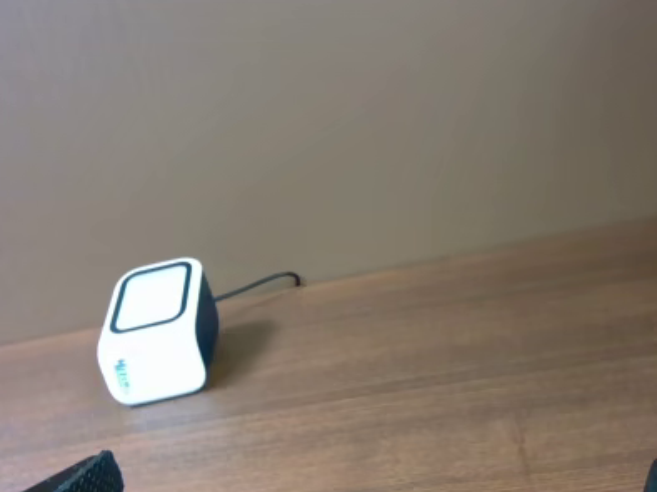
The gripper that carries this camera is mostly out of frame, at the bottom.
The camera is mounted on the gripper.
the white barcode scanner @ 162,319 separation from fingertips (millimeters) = 425
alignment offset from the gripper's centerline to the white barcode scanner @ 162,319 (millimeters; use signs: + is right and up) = (-195, -153)
